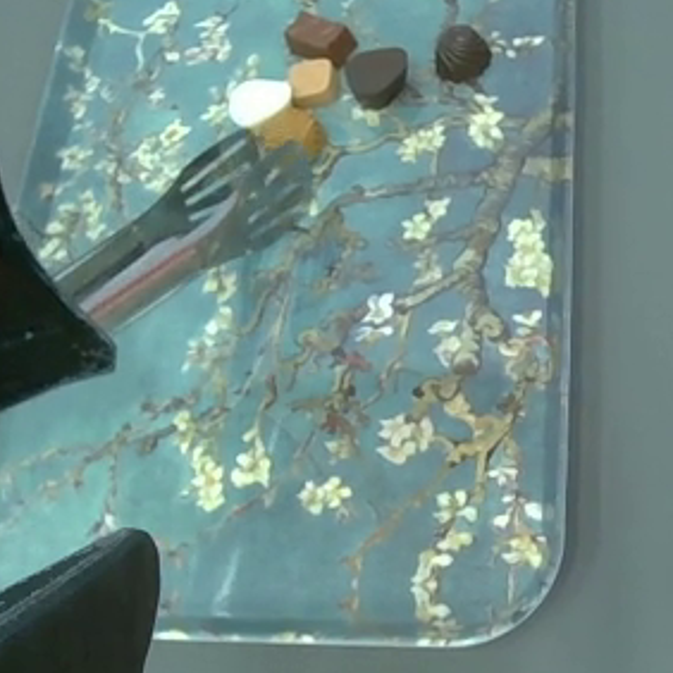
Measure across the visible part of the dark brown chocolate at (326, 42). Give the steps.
Actual span ≈ 4.0 cm
Endpoints: (286, 29), (354, 51)
Apparent span = √((354 − 286)² + (51 − 29)²) = 71 px
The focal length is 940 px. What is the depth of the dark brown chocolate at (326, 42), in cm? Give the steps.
Depth = focal length × actual span ÷ apparent span = 940 × 4.0 ÷ 71 = 53.0 cm
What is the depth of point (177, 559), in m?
0.43
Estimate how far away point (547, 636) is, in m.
0.38
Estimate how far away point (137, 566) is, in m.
0.14
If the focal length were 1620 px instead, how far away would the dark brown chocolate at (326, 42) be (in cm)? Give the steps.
Depth = focal length × actual span ÷ apparent span = 1620 × 4.0 ÷ 71 = 91.3 cm
